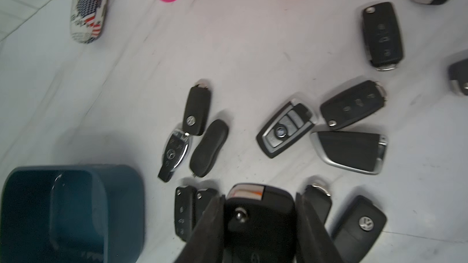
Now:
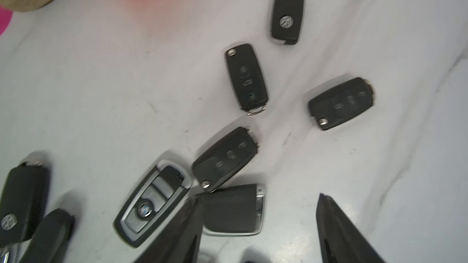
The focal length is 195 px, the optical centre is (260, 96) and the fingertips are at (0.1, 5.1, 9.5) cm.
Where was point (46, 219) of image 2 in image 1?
[211, 125]
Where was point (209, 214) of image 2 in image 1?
[332, 148]
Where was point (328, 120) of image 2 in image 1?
out of view
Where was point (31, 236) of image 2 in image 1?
[202, 134]
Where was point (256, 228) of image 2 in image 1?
[375, 169]
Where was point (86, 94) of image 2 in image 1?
[236, 41]
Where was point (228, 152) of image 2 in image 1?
[357, 100]
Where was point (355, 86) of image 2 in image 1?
out of view
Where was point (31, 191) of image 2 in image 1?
[203, 104]
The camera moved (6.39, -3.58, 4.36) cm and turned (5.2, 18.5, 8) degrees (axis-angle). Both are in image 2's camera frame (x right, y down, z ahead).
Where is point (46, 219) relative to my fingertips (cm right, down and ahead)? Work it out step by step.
Same point in image 1: (211, 125)
Lens distortion: small
Corrected for the turn = (211, 125) rotated by (-5.2, -18.5, -8) degrees = (141, 162)
Disparity in x = 141 - 46 = 95 px
Pixels from centre = 141 - 260 = -119 px
Depth = (focal length * move right - pixels from centre * move ahead) / disparity = (195 * 6.39 - (-119) * 4.36) / 95 = (1246.05 - (-518.84)) / 95 = 1764.89 / 95 = 18.6 cm
Right of the camera ≈ -20.5 cm
Down from the camera ≈ 11.0 cm
Offset = (right, down, depth) - fingertips = (-20.5, 11.0, 18.6) - (0.1, 5.1, 9.5) = (-20.6, 5.9, 9.1) cm
Between the fingers? no
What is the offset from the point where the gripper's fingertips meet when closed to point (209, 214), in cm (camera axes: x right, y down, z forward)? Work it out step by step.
Same point in image 1: (332, 148)
Lens distortion: small
Corrected for the turn = (332, 148) rotated by (-5.2, -18.5, -8) degrees = (274, 157)
Disparity in x = 274 - 209 = 65 px
Pixels from centre = 274 - 260 = 14 px
Depth = (focal length * move right - pixels from centre * move ahead) / disparity = (195 * 6.39 - 14 * 4.36) / 65 = (1246.05 - 61.04) / 65 = 1185.01 / 65 = 18.2 cm
Right of the camera ≈ -4.7 cm
Down from the camera ≈ 10.3 cm
Offset = (right, down, depth) - fingertips = (-4.7, 10.3, 18.2) - (0.1, 5.1, 9.5) = (-4.8, 5.2, 8.7) cm
Between the fingers? no
